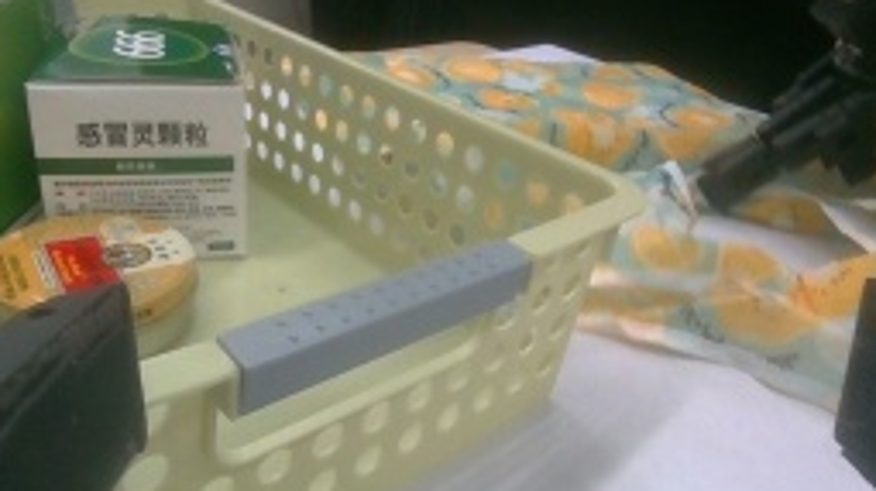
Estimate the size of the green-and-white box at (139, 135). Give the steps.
Actual size ≈ 7.3 cm
Edges: (36, 135), (242, 135)
Size in pixels = 242 - 36 = 206 px
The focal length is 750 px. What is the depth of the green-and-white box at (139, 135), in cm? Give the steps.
Distance from the camera = focal length × actual size / size in pixels = 750 × 7.3 / 206 = 26.6 cm
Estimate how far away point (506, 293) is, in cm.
17.8
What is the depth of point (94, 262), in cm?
25.9
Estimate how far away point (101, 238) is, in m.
0.273
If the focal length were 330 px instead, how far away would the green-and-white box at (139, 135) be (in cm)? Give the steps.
Distance from the camera = focal length × actual size / size in pixels = 330 × 7.3 / 206 = 11.7 cm
